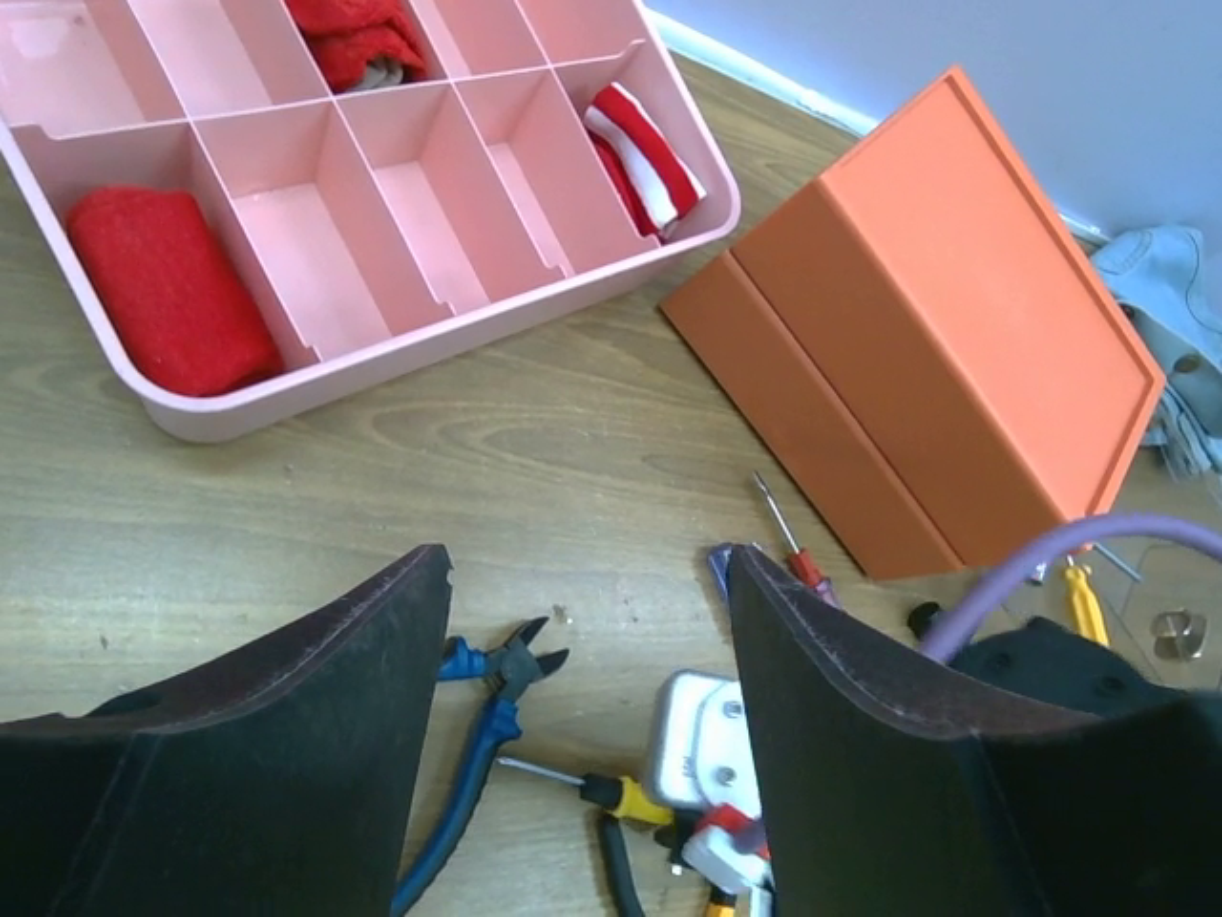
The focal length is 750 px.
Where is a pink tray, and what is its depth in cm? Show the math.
Position in the image: (388, 268)
Edges: (39, 220), (736, 220)
Apparent size = 736 - 39 = 697 px
Physical size: about 30.1 cm
Distance from the camera = focal length * physical size / apparent size = 750 * 30.1 / 697 = 32.4 cm
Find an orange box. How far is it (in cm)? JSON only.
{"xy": [913, 333], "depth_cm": 35.8}
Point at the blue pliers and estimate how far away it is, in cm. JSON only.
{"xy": [510, 667], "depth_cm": 35.2}
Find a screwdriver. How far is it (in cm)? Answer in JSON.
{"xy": [621, 797], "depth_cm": 36.3}
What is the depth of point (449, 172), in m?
0.39
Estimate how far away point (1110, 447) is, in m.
0.41
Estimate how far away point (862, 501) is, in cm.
45.1
